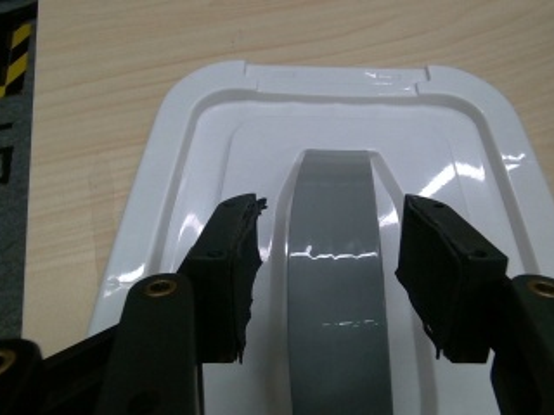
the lid @ (366, 111) vs the grey strap handle @ (336, 286) depth delta = 0.093 m
the surface at (466, 272) camera depth = 0.071 m
depth of the surface at (144, 35) = 0.225 m
sensor-to-surface at (208, 44) distance = 0.220 m
point-to-point distance the grey strap handle @ (336, 286)–the lid @ (366, 111) = 0.118 m
